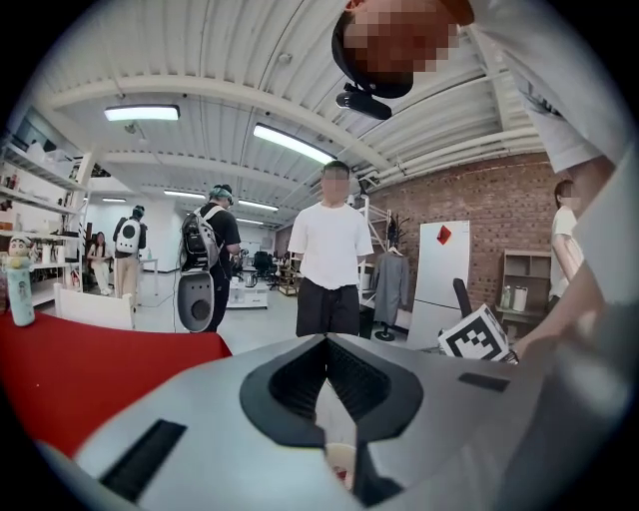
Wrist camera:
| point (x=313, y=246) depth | 88.3 cm |
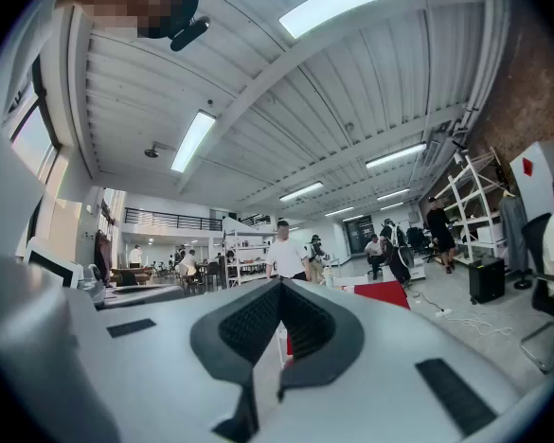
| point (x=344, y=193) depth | 429.1 cm |
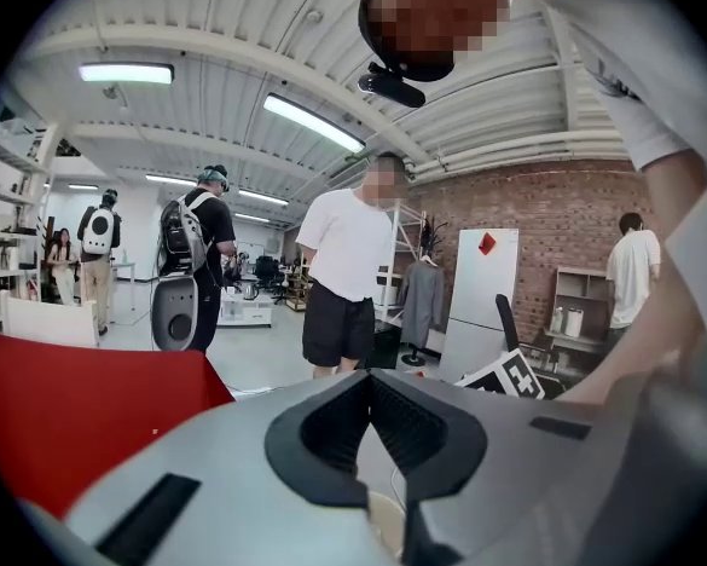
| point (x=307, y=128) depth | 203.8 cm |
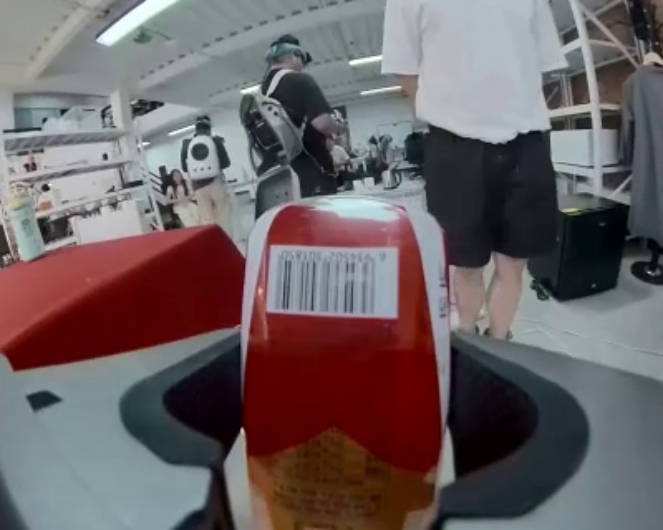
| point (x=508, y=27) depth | 36.6 cm |
